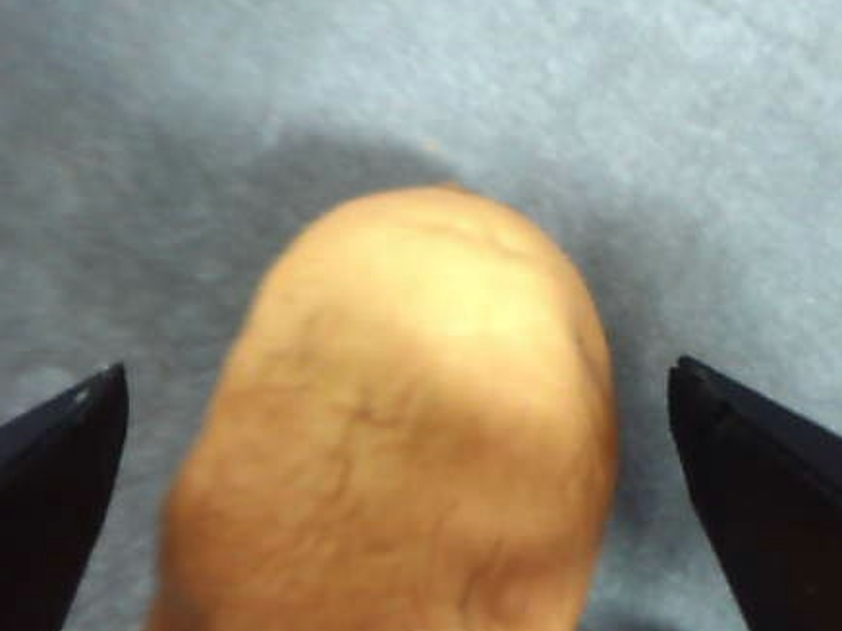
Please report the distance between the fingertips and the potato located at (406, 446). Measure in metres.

0.021

